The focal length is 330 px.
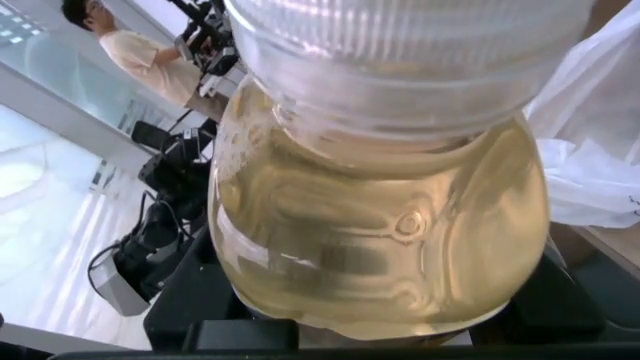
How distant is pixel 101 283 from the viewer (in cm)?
60.8

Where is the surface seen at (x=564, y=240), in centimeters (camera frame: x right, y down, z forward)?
(68.5, 17.4, 91.1)

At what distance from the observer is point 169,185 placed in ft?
1.92

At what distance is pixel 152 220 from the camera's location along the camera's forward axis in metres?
0.59

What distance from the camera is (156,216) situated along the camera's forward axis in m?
0.59

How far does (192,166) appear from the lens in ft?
2.02

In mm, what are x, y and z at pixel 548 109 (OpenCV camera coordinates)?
(350, -106, 499)

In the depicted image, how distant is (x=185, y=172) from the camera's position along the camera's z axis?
0.60 m

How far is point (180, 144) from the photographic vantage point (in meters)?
0.62

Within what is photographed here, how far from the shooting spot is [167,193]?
0.59 metres

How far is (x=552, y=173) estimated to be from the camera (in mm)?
440
